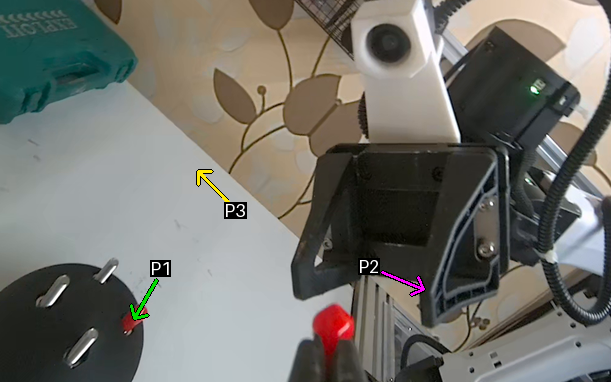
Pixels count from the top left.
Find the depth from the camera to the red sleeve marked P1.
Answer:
331 millimeters
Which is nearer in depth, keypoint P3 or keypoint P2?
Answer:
Keypoint P2
